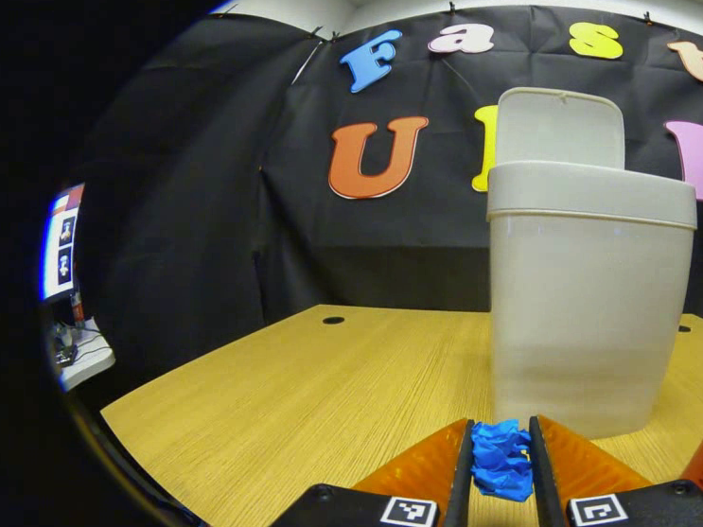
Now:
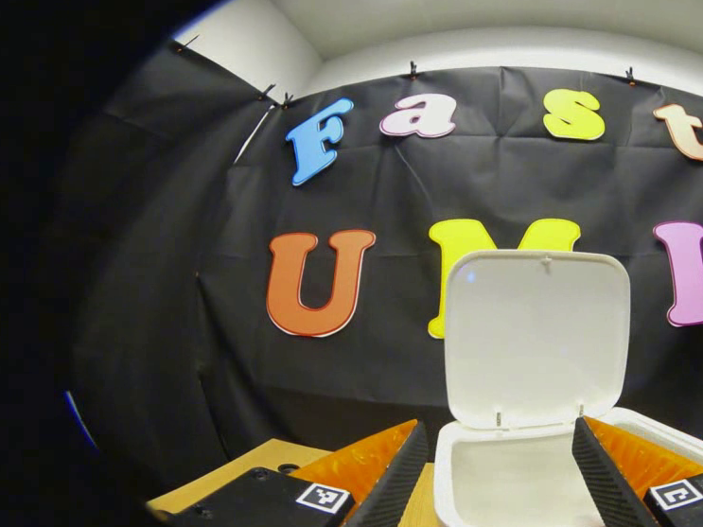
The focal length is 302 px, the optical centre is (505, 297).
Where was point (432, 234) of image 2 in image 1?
[477, 115]
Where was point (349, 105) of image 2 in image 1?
[398, 34]
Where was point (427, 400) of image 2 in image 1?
[470, 242]
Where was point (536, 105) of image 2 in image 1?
[563, 32]
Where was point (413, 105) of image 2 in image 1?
[455, 32]
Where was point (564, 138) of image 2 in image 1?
[587, 56]
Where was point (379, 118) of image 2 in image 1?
[426, 41]
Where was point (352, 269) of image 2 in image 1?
[408, 144]
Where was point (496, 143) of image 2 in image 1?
[529, 57]
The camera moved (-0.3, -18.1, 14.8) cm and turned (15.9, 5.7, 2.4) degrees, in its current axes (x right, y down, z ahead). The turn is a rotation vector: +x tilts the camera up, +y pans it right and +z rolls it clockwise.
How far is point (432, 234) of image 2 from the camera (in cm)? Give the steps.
In image 1: (477, 115)
Lens distortion: too large to triangulate
Estimated depth ≈ 66.8 cm
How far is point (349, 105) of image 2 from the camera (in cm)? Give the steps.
In image 1: (398, 34)
Lens distortion: too large to triangulate
Estimated depth ≈ 66.6 cm
